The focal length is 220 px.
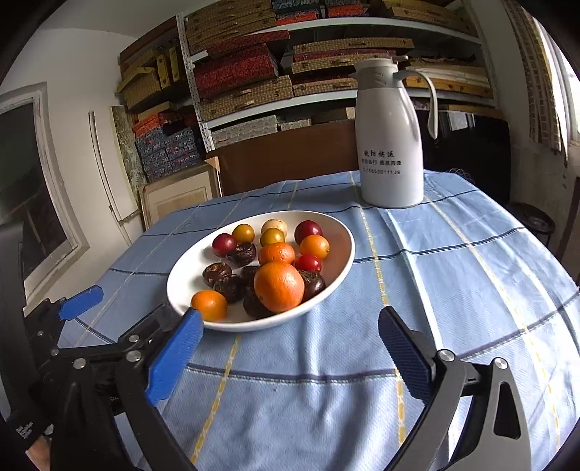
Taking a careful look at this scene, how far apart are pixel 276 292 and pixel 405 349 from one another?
12.2 cm

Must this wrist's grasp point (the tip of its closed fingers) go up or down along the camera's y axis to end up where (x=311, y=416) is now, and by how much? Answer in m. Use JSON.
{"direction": "down", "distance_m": 0.095}

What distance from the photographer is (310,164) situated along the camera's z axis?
1.148 metres

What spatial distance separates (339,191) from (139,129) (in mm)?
1556

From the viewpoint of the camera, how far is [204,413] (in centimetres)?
14.6

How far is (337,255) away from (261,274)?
0.393 ft

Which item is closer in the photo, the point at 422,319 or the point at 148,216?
the point at 422,319

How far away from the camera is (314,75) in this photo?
3.060 ft

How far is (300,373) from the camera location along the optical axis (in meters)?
0.173

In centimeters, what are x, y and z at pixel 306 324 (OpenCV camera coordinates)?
(1.5, 7.9, 21.9)

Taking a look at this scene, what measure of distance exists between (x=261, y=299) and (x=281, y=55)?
1506 millimetres

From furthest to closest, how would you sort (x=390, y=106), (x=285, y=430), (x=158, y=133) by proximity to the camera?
(x=158, y=133), (x=390, y=106), (x=285, y=430)

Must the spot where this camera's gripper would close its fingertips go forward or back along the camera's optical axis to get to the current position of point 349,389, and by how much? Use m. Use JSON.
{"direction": "forward", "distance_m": 0.020}

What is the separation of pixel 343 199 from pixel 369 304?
1.002ft

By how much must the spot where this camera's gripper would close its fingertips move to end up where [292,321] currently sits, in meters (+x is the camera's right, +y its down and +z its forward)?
(0.000, 0.042, 0.097)

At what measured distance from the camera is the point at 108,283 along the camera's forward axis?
375 mm

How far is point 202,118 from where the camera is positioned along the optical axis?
3.531ft

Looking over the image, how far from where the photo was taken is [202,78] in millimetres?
871

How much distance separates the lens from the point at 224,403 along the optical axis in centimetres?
15.5

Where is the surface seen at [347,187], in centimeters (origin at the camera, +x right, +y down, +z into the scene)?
(13.9, -14.9, 53.5)

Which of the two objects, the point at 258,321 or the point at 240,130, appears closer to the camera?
the point at 258,321

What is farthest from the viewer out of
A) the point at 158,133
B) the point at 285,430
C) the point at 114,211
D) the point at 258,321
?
the point at 158,133

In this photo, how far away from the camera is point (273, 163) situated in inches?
46.06

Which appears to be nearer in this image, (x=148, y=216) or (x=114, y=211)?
(x=114, y=211)

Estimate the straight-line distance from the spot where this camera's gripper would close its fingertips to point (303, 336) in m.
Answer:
0.094

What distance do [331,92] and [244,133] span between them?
540 millimetres

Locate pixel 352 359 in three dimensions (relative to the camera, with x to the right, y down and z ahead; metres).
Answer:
(0.053, 0.099, 0.174)
